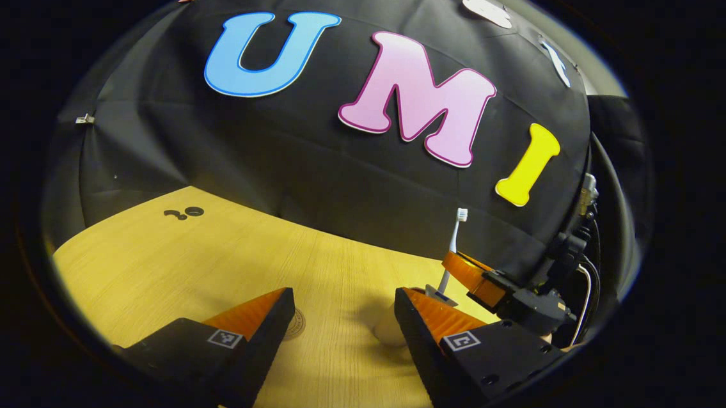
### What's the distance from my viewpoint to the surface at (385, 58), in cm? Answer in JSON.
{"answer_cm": 36}

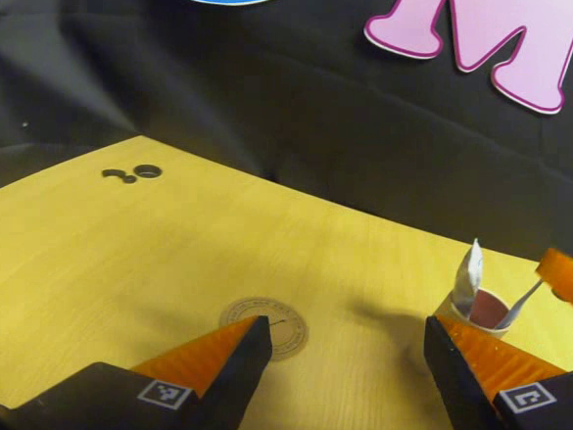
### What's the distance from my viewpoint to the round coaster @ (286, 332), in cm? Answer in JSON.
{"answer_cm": 31}

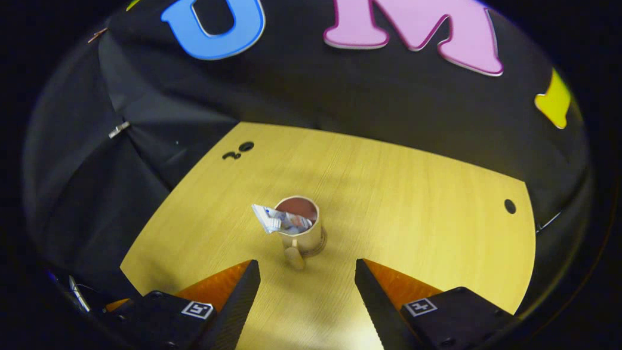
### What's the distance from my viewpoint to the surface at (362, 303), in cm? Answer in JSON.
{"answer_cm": 25}

